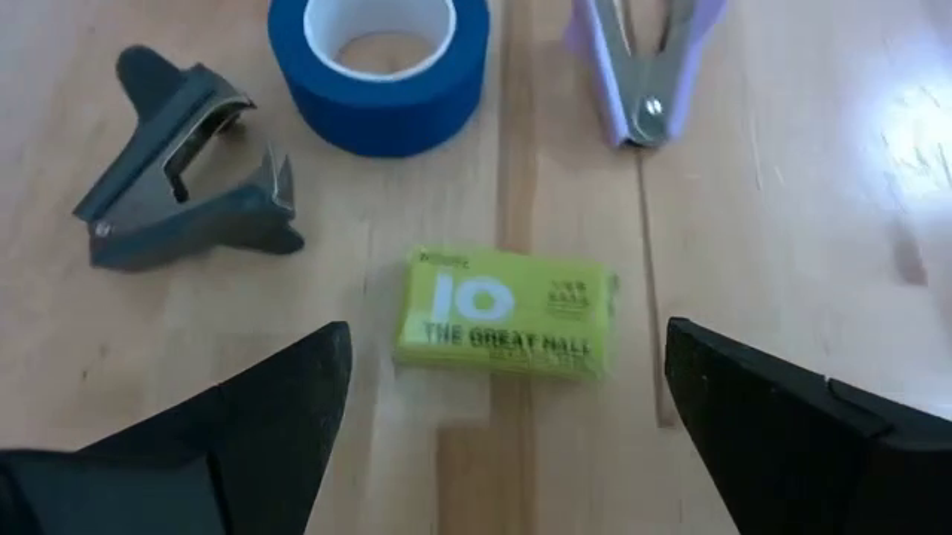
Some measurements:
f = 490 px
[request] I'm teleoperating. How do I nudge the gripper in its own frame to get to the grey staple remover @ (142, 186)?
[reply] left by 0.090 m; up by 0.033 m; forward by 0.018 m
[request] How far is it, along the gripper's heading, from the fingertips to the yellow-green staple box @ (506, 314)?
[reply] approx. 0.011 m
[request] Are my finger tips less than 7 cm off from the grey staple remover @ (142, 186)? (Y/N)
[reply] N
